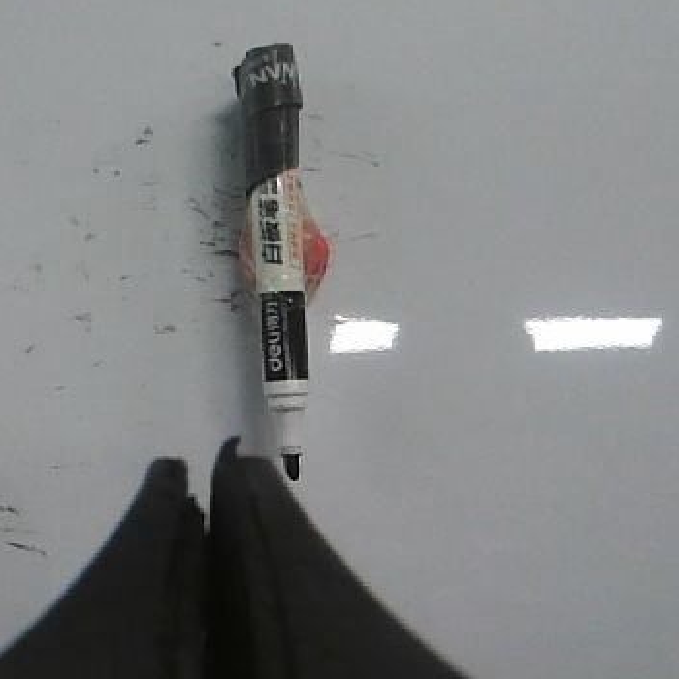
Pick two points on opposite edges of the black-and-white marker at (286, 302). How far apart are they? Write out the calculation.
Physical size: about 13.4 cm
Edge pixels: (264, 47), (300, 457)
Size in pixels = sqrt((300 - 264)^2 + (457 - 47)^2) = 412 px
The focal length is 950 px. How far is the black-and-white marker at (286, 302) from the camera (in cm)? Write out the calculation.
Distance = focal length * physical size / size in pixels = 950 * 13.4 / 412 = 30.9 cm
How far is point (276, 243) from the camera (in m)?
0.300
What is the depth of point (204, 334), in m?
0.326
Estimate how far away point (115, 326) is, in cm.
32.7
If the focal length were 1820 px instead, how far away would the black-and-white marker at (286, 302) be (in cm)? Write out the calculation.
Distance = focal length * physical size / size in pixels = 1820 * 13.4 / 412 = 59.2 cm
